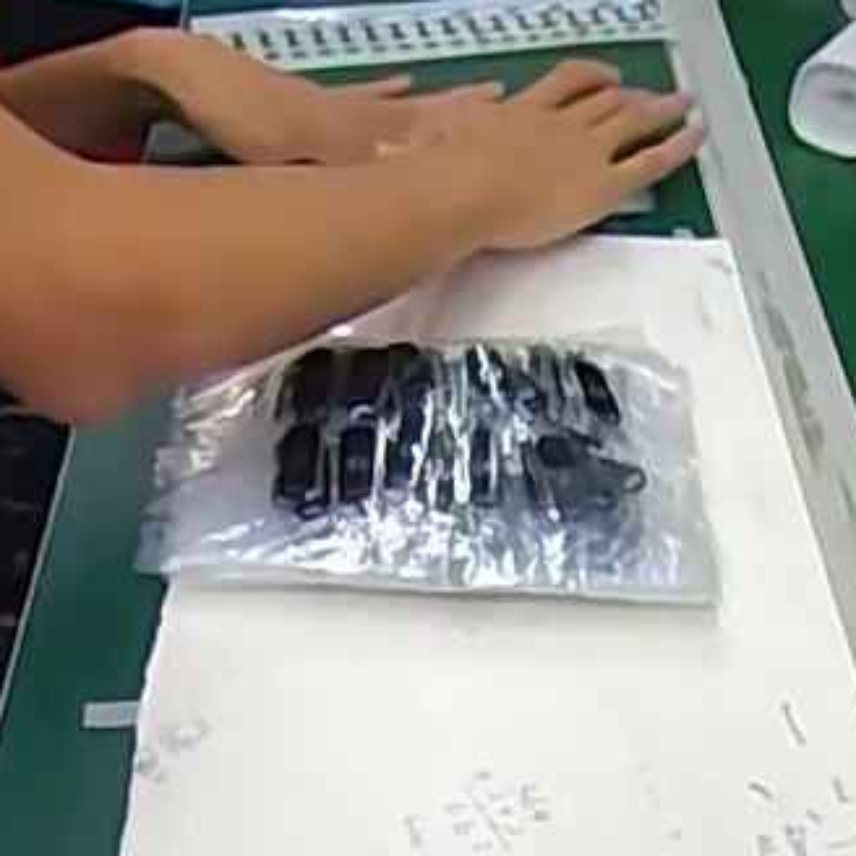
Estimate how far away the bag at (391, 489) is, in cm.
59.4
